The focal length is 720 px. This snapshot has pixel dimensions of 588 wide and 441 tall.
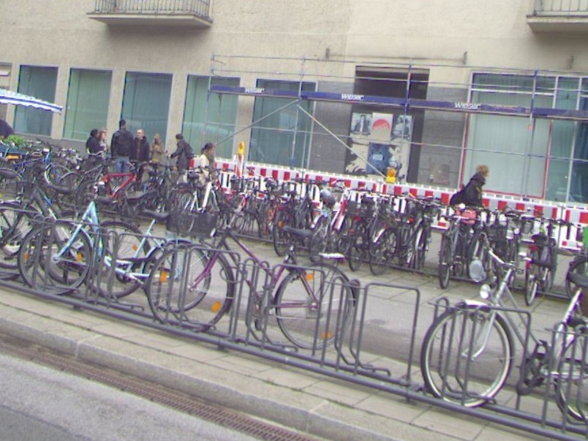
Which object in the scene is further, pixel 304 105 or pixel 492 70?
pixel 304 105

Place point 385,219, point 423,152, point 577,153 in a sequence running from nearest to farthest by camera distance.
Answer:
1. point 385,219
2. point 577,153
3. point 423,152

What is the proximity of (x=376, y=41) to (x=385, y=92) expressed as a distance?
2.50 m

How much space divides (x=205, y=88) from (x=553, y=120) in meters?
10.6

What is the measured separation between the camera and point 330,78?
69.5 feet

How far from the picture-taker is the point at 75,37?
25.4m

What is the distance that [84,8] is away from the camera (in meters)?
25.1

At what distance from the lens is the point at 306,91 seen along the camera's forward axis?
66.7 ft

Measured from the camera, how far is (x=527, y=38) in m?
18.9

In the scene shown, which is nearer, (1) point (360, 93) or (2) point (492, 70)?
(2) point (492, 70)

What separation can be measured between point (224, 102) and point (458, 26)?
7465 millimetres

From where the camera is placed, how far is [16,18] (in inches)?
1049

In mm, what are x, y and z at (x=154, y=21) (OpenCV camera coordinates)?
(-4617, -6314, 23080)

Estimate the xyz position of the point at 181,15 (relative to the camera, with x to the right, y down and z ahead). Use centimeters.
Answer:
(-355, -620, 2208)

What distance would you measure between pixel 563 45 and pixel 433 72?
3.27 m

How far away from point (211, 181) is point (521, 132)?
10501 mm

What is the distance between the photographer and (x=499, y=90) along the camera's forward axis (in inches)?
749

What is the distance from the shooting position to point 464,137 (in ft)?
64.1

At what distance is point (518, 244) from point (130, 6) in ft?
59.3

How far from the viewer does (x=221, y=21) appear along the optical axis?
22736 mm

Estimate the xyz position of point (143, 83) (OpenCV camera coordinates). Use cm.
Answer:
(-529, -463, 2463)

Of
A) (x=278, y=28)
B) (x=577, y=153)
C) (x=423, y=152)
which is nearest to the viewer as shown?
(x=577, y=153)

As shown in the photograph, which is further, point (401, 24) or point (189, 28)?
point (189, 28)
